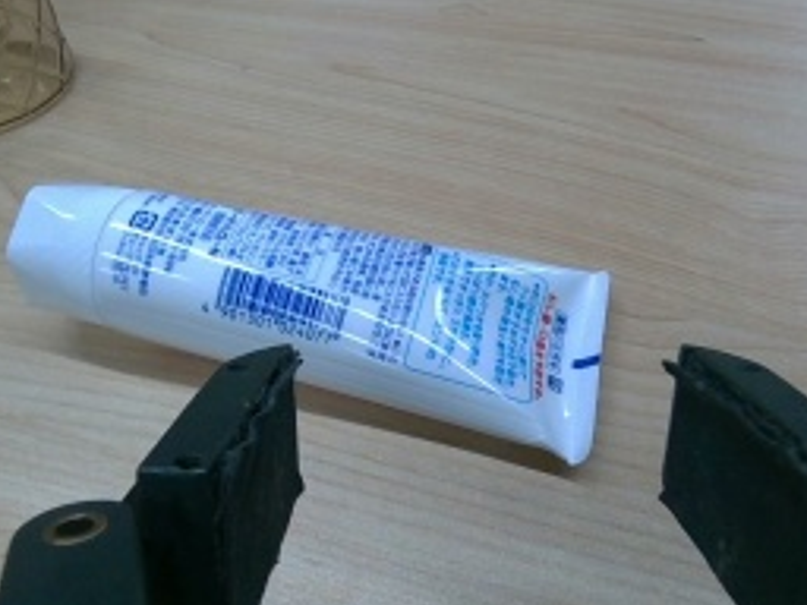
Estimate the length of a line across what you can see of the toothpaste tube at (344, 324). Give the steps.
True span ≈ 15.4 cm
Endpoints: (10, 263), (599, 371)
Span in the image = √((599 - 10)² + (371 - 263)²) = 599 px
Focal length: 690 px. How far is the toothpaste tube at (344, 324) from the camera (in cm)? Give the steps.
Depth = focal length × true span / span in the image = 690 × 15.4 / 599 = 17.7 cm
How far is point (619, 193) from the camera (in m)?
0.23
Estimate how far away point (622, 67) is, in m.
0.27
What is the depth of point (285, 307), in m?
0.17
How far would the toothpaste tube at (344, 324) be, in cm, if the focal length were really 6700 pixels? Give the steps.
Depth = focal length × true span / span in the image = 6700 × 15.4 / 599 = 172.3 cm
